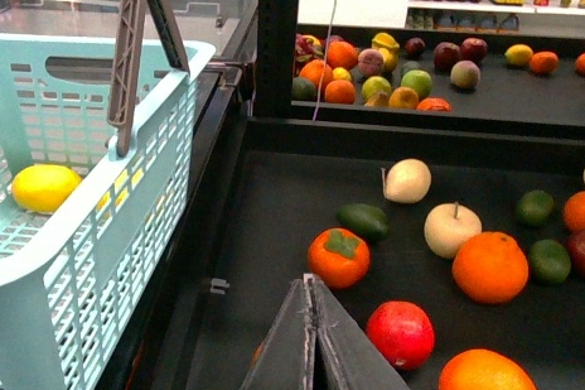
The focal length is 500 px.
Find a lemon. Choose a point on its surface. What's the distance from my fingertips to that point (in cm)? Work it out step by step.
Where the fingertips would meet: pixel (304, 296), depth ≈ 10.2 cm
Lemon: pixel (44, 187), depth ≈ 55.1 cm
Ahead = object depth - fingertip depth = 55.1 - 10.2 = 44.9 cm
Right of the fingertips ≈ -24.6 cm
Down from the fingertips ≈ -2.5 cm
Straight-line distance = √(ahead² + right² + down²) = √(44.9² + (-24.6)² + (-2.5)²) = 51.3 cm
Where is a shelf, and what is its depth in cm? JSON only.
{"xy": [274, 9], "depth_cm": 93.7}
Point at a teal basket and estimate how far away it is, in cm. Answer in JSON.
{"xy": [48, 389], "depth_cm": 29.0}
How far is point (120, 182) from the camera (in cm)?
33.7
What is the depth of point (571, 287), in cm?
72.9
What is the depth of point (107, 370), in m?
0.399
